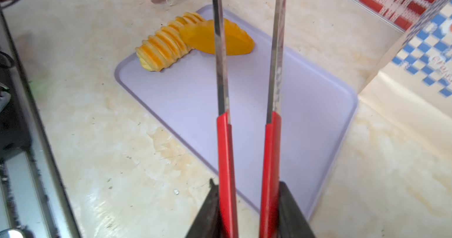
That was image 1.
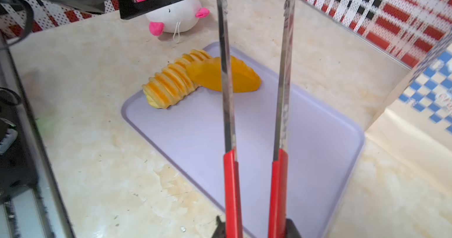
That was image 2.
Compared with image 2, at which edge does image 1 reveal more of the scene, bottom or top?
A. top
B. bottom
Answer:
B. bottom
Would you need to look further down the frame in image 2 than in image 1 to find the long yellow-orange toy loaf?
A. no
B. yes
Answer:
B. yes
